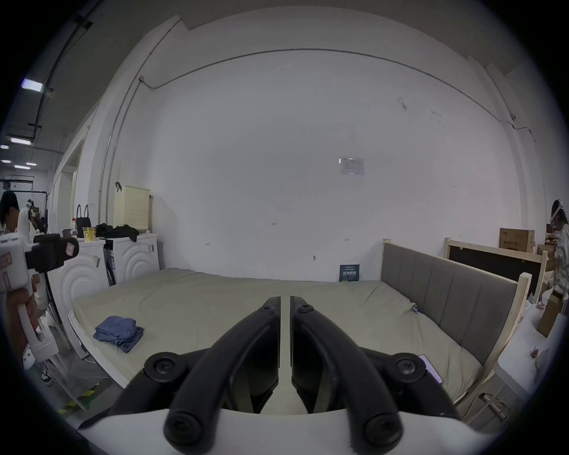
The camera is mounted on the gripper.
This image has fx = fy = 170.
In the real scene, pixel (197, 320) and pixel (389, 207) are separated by 1.6 m, point to point.
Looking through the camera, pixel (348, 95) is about 1.3 m away.
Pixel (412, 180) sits 1.3 m from the camera.
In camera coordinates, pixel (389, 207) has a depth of 1.3 m.
